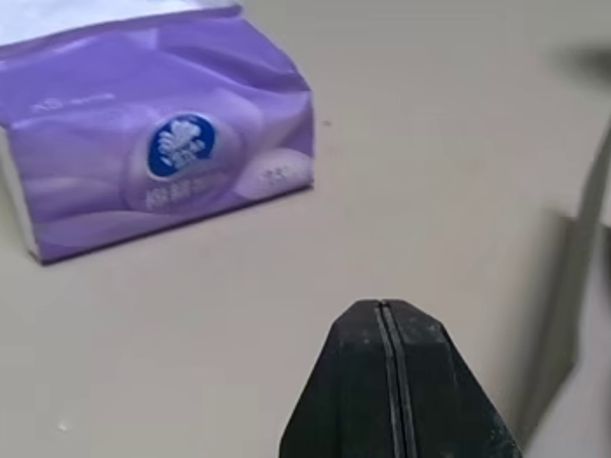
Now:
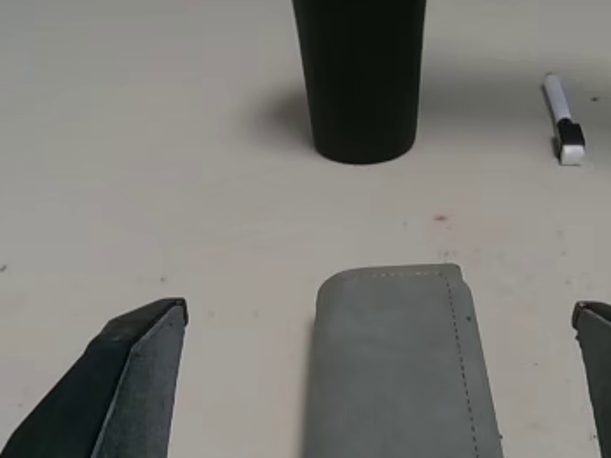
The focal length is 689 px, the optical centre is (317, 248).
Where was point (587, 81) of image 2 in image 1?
out of view
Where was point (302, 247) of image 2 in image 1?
out of view
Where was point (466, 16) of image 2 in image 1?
out of view
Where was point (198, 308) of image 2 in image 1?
[511, 192]
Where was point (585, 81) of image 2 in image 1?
out of view
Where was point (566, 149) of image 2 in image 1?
out of view
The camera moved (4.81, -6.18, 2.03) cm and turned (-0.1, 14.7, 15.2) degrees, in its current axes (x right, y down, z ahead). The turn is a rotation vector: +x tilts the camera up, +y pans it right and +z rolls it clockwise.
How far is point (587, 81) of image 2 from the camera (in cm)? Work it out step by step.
In image 1: out of view, so can't triangulate
Depth by eye: about 45.4 cm
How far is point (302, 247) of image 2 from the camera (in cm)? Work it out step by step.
In image 1: out of view, so can't triangulate
Depth by eye: about 32.3 cm
